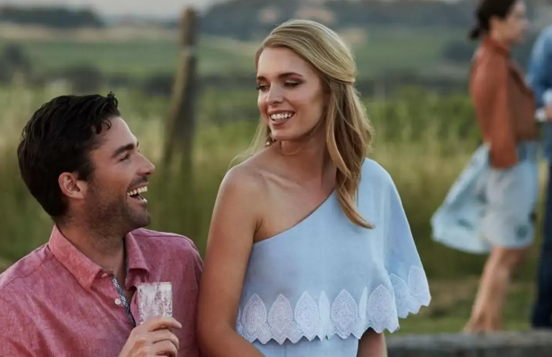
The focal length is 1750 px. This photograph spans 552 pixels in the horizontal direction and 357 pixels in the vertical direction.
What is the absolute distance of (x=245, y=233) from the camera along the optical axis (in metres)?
4.01

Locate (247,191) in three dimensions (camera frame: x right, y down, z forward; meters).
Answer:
(-0.07, 0.03, 4.05)

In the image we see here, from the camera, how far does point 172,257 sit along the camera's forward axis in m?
4.01

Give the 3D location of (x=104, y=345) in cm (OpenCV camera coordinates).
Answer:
(-36, 36, 374)

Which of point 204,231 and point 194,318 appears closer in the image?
point 194,318

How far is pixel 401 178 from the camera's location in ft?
40.5

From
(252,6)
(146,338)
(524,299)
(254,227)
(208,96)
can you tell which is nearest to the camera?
(146,338)

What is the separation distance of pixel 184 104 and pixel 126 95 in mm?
3768

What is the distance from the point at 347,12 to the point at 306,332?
16.1 metres

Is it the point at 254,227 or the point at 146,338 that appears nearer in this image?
the point at 146,338

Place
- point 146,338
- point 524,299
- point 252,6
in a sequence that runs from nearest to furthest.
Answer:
point 146,338 → point 524,299 → point 252,6

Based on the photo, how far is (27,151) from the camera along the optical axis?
3.81m

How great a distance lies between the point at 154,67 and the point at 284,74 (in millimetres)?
14320

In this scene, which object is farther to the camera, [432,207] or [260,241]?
[432,207]

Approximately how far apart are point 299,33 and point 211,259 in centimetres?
56

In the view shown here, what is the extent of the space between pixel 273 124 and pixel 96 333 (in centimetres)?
68

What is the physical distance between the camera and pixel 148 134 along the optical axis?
1243 cm

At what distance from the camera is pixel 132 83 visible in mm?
16888

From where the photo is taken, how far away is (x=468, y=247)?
8.67m

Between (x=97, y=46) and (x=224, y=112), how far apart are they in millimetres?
5630

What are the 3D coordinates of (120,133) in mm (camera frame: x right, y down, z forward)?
(-337, -97, 3821)

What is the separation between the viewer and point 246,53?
52.9 feet

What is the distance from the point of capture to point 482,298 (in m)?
8.64
